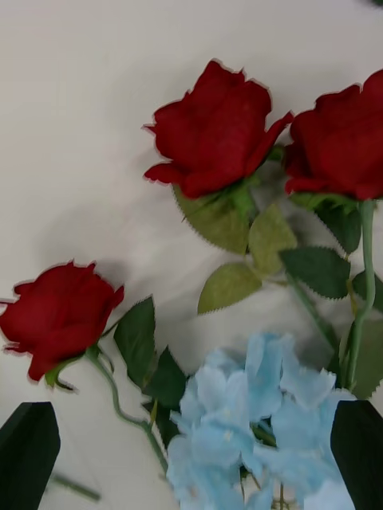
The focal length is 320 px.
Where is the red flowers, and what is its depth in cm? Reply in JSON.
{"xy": [211, 132], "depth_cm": 16.6}
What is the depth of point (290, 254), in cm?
20.8
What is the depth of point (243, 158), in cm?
17.4
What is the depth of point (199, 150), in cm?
17.0
